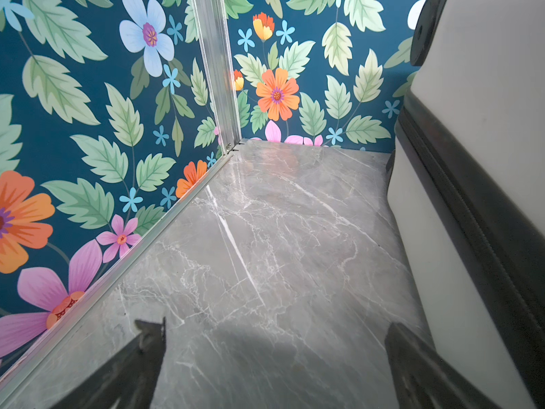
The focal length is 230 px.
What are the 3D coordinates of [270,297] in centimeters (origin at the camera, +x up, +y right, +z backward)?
(-8.2, -0.2, -21.2)

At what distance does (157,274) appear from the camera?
24.6 cm

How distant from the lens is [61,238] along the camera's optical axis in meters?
0.25

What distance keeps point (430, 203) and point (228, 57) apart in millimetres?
424

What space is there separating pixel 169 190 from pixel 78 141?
0.435 feet

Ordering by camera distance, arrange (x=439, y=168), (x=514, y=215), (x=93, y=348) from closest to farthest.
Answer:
1. (x=514, y=215)
2. (x=439, y=168)
3. (x=93, y=348)

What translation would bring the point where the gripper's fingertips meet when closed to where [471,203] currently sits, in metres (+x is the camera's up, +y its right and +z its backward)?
(0.053, 0.097, -0.017)

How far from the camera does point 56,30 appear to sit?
218 mm

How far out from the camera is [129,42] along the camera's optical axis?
0.28 meters

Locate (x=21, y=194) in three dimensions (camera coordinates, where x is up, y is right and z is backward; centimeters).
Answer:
(0.8, -23.1, -21.5)

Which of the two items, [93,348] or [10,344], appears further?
[10,344]

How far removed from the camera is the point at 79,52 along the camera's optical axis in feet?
0.78

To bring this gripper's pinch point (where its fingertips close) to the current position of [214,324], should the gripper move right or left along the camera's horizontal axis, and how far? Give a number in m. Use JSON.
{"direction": "left", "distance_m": 0.051}

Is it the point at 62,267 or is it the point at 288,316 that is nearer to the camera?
the point at 288,316

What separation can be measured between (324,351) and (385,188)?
232mm

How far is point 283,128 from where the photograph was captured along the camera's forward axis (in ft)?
1.56

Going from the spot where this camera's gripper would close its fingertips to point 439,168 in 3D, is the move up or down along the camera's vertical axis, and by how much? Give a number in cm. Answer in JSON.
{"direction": "up", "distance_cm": 7.4}

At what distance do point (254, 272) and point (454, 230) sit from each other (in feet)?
0.56

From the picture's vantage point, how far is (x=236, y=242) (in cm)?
26.9

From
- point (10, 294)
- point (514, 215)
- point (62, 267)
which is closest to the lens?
point (514, 215)

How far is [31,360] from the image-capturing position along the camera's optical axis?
19.4 centimetres

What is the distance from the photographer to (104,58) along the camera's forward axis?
258mm

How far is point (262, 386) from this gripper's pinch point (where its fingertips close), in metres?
0.10

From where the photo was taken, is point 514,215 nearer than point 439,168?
Yes

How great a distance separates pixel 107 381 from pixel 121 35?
33.6cm

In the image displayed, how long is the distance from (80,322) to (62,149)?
0.528 ft

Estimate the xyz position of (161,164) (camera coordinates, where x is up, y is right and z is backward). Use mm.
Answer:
(56, -166, -347)
